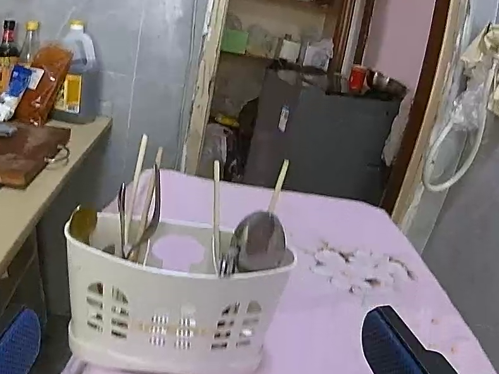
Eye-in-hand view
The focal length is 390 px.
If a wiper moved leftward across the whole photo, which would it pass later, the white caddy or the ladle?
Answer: The white caddy.
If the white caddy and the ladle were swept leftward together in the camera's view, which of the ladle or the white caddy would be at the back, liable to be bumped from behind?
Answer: The ladle.
